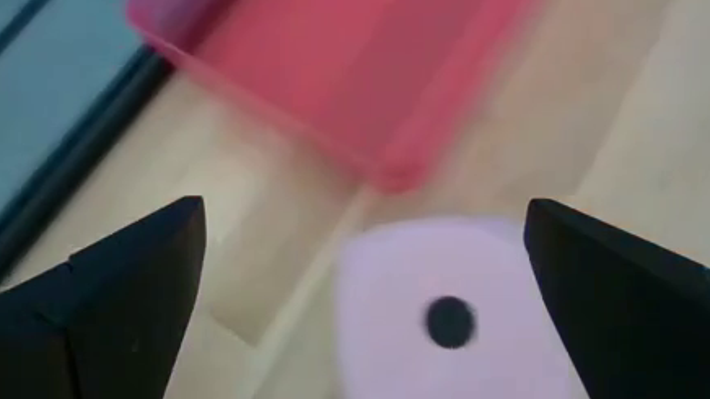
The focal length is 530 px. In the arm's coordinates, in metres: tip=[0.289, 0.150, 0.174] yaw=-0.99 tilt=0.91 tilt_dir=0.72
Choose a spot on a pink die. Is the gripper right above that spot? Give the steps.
Pink die: at (455, 321)
Spot straight below the gripper: (385, 306)
Offset right in the image ~ 0.022 m
Offset up in the image ~ -0.005 m
Image right, in the arm's axes = (cos(yaw), sin(yaw)) = (cos(-0.99), sin(-0.99)) = (0.549, -0.836)
Image up, in the arm's axes = (-sin(yaw), cos(yaw)) = (0.836, 0.549)
Move = offset right * image right + offset up * image up = 0.022 * (0.549, -0.836) + (-0.005) * (0.836, 0.549) = (0.008, -0.021) m
New position = tip + move = (0.289, 0.150) + (0.008, -0.021) = (0.297, 0.129) m
Distance to move = sqrt(0.008**2 + (-0.021)**2) = 0.022 m
Lined up (within 0.02 m)? 0.022 >= 0.02, so no
